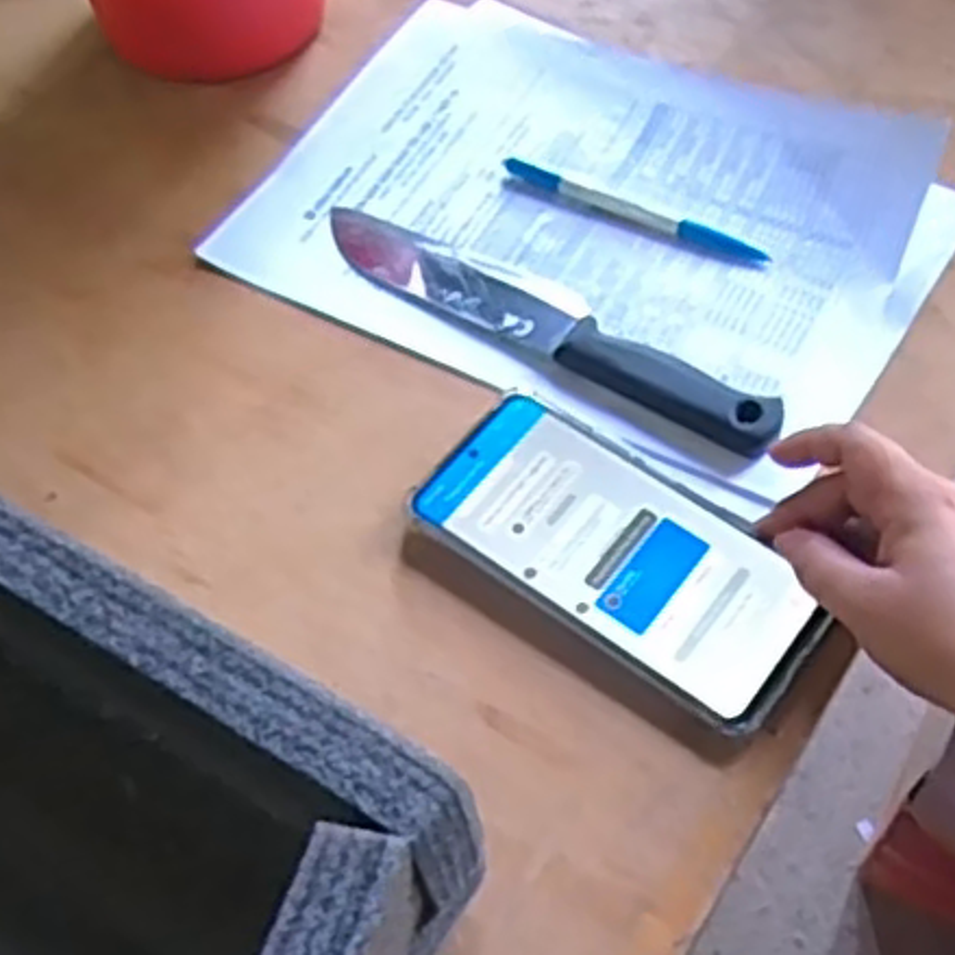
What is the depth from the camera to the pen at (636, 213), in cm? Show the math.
Edge pixels: (503, 166), (770, 262)
Actual span parallel to the image plane: about 13.6 cm
Span in pixels = sqrt((770 - 503)^2 + (262 - 166)^2) = 284 px
Focal length: about 1270 px
Distance from the camera = focal length * actual span / span in pixels = 1270 * 13.6 / 284 = 60.8 cm
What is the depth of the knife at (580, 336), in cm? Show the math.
Edge pixels: (331, 225), (779, 435)
Actual span parallel to the image plane: about 22.1 cm
Span in pixels = sqrt((779 - 331)^2 + (435 - 225)^2) = 495 px
Distance from the camera = focal length * actual span / span in pixels = 1270 * 22.1 / 495 = 56.7 cm
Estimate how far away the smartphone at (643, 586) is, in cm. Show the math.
Edge pixels: (459, 442), (795, 672)
Actual span parallel to the image plane: about 16.1 cm
Span in pixels = sqrt((795 - 459)^2 + (672 - 442)^2) = 407 px
Distance from the camera = focal length * actual span / span in pixels = 1270 * 16.1 / 407 = 50.2 cm
